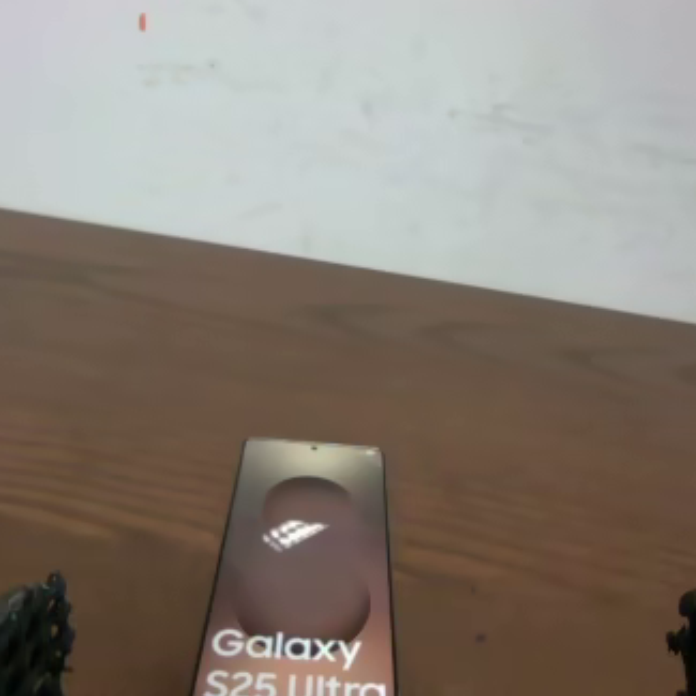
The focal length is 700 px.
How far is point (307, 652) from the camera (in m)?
0.268
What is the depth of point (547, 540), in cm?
35.9
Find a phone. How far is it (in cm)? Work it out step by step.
Position in the image: (296, 641)
Edges: (214, 586), (389, 594)
Size in the image = sqrt((389 - 214)^2 + (594 - 586)^2) = 175 px
Real size: about 7.4 cm
Distance from the camera = focal length * real size / size in the image = 700 * 7.4 / 175 = 29.6 cm
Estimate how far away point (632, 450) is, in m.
0.443
